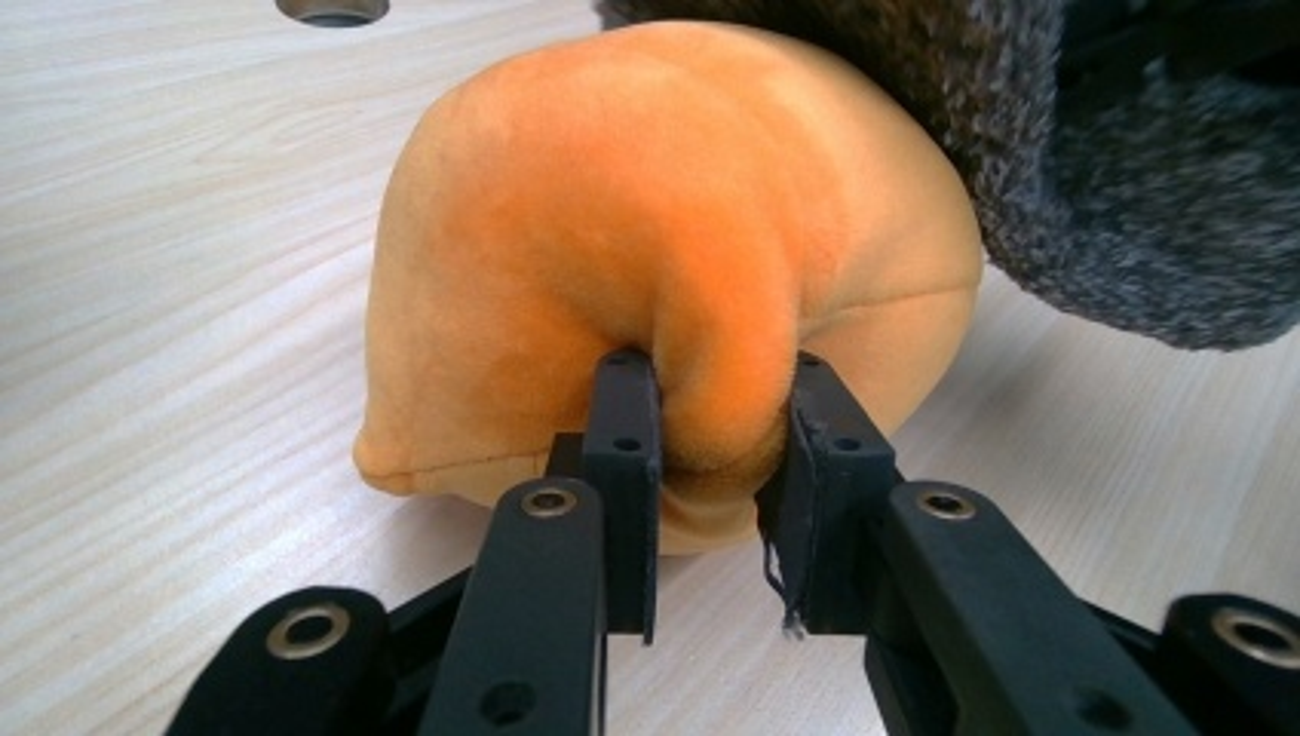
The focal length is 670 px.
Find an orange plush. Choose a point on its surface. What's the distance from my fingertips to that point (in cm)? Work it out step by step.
Where the fingertips would meet: at (706, 412), depth ≈ 11.4 cm
Orange plush: at (676, 262), depth ≈ 8.0 cm
Ahead = object depth − fingertip depth = 8.0 − 11.4 = -3.4 cm
Right of the fingertips ≈ -0.6 cm
Down from the fingertips ≈ -2.0 cm
Straight-line distance = √(ahead² + right² + down²) = √((-3.4)² + (-0.6)² + (-2.0)²) = 4.0 cm
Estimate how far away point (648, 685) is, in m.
0.155
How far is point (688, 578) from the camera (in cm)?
17.2
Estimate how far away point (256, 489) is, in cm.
16.5
